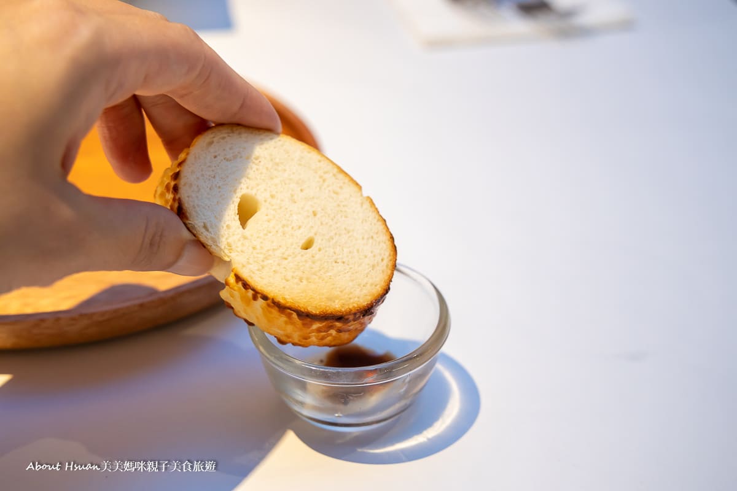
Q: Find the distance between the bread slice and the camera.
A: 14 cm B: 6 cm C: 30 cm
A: C: 30 cm
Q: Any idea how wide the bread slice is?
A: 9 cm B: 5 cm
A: B: 5 cm
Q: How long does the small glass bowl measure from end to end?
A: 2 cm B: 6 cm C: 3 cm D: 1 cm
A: B: 6 cm
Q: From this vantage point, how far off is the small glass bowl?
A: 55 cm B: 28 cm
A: B: 28 cm
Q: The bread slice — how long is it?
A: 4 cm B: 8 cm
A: B: 8 cm
